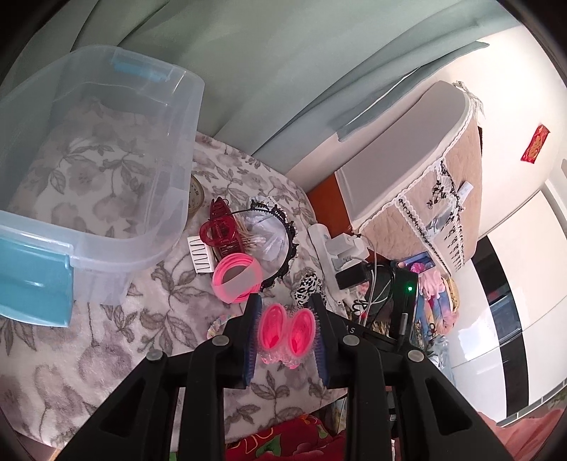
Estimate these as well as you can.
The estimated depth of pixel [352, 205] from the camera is 0.506 metres.
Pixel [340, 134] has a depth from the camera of 0.440 metres.
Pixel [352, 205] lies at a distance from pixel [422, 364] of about 0.482 metres.
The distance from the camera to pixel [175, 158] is 0.126 metres.
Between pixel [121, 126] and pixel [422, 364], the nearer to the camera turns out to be pixel [422, 364].
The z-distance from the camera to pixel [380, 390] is 0.051 metres.
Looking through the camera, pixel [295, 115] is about 0.397 metres away.
